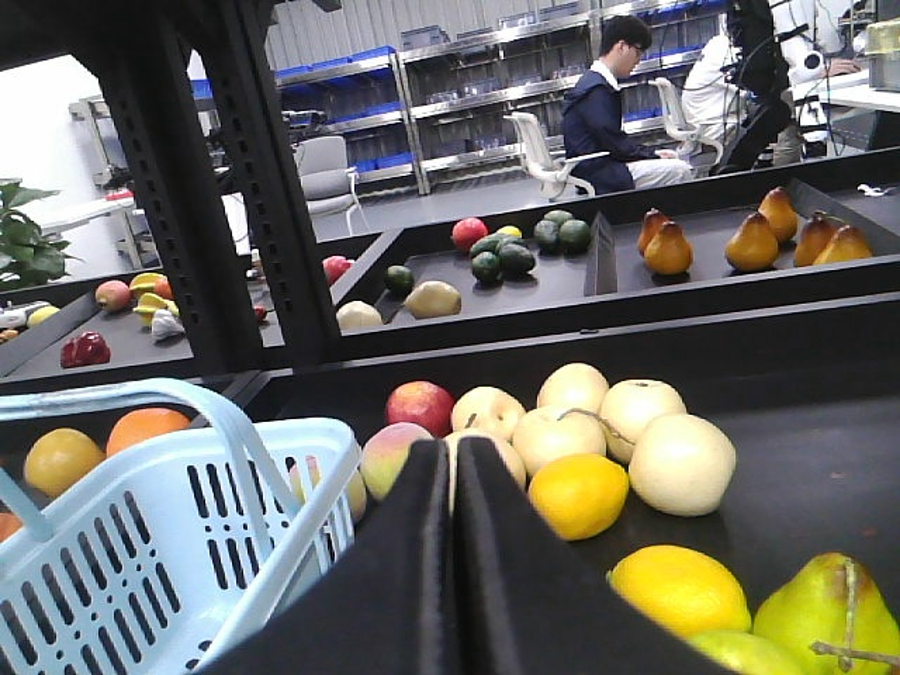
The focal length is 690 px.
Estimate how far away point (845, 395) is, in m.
0.697
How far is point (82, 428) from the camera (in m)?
0.959
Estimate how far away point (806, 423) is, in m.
0.664
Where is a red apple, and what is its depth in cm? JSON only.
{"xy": [470, 231], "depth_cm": 152.6}
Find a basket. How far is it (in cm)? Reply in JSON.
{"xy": [166, 556], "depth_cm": 54.0}
